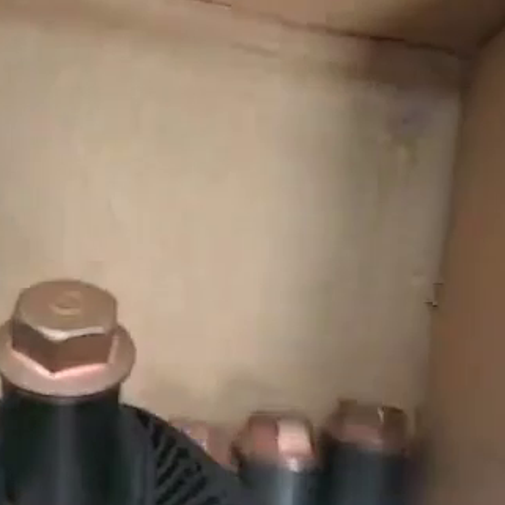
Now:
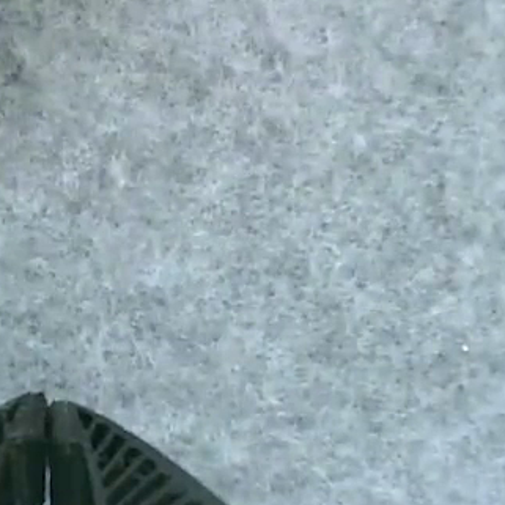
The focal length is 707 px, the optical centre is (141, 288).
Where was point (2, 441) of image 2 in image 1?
on the gripper
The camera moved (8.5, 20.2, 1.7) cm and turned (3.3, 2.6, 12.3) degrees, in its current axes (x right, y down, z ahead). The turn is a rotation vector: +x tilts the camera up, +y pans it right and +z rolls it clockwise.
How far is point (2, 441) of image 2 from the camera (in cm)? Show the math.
Same point in image 1: it moves with the camera, so can't triangulate
Depth by eye ≈ 11.4 cm
